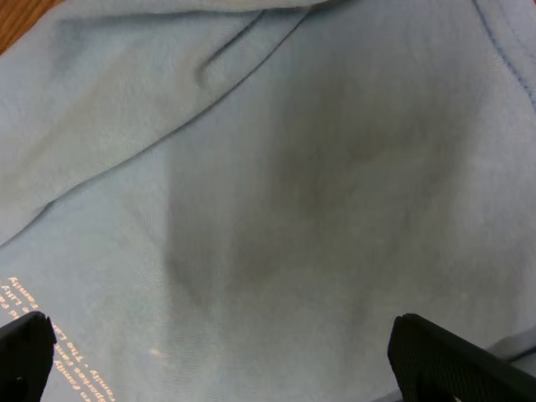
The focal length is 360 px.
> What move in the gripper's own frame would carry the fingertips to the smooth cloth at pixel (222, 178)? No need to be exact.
Right: 0cm, up: 1cm, forward: 7cm.
